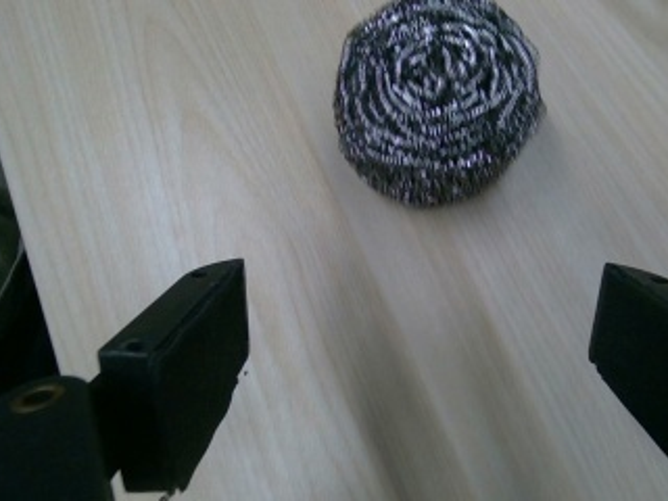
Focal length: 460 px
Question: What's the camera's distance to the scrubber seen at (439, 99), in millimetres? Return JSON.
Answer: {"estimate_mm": 113}

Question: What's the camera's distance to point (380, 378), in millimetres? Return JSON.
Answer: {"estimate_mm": 140}

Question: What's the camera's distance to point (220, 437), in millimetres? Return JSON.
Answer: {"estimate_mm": 143}

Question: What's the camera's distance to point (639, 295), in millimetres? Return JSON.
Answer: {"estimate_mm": 76}

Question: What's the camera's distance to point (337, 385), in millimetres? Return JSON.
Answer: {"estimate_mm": 141}

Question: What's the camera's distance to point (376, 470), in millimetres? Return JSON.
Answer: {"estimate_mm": 135}

